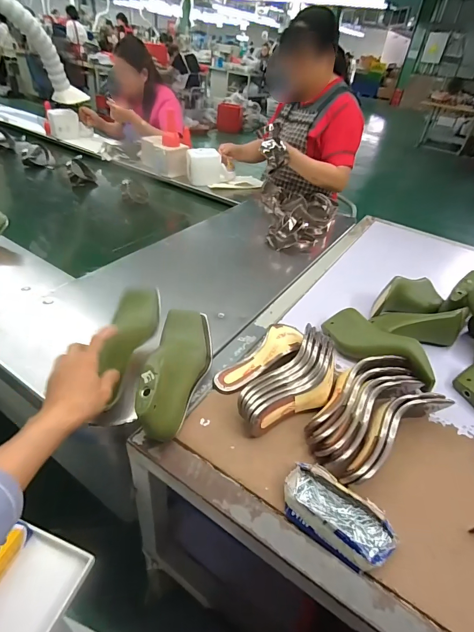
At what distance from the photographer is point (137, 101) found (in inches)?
70.27

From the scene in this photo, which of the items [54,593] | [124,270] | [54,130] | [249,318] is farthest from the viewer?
[54,130]

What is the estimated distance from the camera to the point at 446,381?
646 millimetres

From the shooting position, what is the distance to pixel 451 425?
0.574m

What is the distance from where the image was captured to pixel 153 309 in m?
0.611

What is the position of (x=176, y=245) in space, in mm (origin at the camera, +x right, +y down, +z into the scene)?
(-178, -208, 1022)

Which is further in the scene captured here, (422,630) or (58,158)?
(58,158)

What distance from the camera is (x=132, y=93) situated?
1.707m

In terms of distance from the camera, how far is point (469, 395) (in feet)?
2.014

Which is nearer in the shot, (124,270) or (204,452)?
(204,452)

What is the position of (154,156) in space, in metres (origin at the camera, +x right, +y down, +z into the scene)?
(-0.329, -0.635, 1.384)

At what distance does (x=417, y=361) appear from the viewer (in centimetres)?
57.8

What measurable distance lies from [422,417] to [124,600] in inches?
33.98

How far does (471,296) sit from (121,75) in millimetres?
1785

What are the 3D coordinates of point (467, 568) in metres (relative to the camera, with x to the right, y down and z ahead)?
(0.278, 0.305, 0.418)

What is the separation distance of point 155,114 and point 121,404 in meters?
1.694

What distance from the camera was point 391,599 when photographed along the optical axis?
377mm

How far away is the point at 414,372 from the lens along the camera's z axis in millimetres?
583

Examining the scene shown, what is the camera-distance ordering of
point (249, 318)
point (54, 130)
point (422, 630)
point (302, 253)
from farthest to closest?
1. point (54, 130)
2. point (302, 253)
3. point (249, 318)
4. point (422, 630)

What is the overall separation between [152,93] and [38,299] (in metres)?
1.506

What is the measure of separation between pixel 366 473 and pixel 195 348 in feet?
1.013

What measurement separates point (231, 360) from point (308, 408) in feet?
0.541
